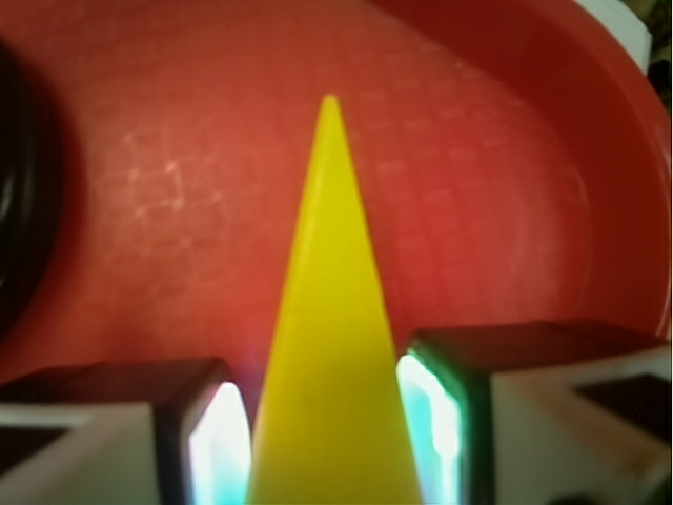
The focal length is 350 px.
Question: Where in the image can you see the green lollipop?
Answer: I can't see the green lollipop here.

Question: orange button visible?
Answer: No

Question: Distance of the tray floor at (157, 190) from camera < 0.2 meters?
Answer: Yes

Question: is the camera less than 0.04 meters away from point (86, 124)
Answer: No

